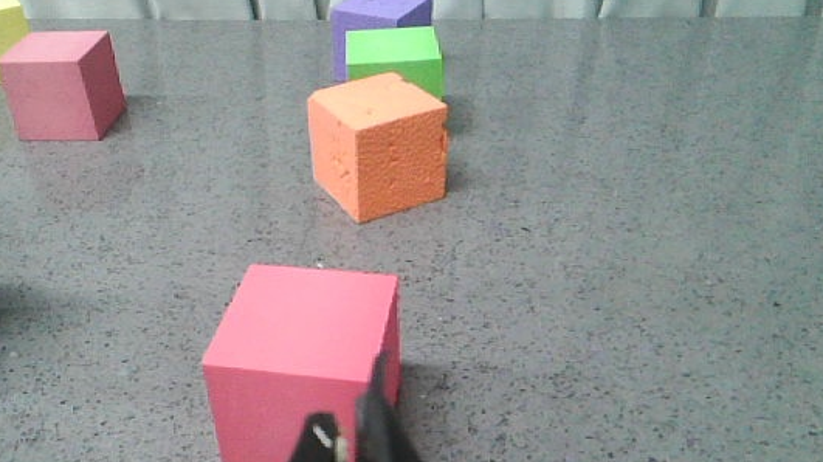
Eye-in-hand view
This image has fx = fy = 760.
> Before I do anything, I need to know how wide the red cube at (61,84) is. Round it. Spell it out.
eight centimetres
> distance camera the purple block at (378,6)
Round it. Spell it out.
fifty-eight centimetres
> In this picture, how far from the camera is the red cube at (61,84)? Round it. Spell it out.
fifty-three centimetres
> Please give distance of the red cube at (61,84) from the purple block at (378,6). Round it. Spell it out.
twenty-four centimetres
